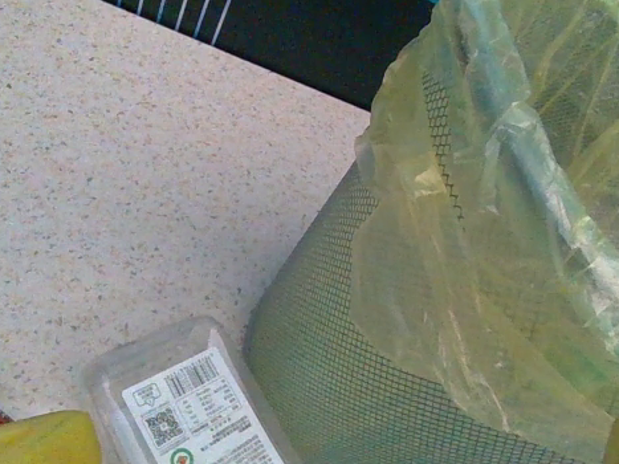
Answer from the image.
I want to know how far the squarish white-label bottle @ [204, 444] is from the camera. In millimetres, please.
283

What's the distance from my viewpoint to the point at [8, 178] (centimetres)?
36.9

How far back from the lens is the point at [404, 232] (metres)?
0.168

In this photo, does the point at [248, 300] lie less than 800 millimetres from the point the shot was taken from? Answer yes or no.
Yes

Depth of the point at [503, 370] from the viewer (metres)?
0.154

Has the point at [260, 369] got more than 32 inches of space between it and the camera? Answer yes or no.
No

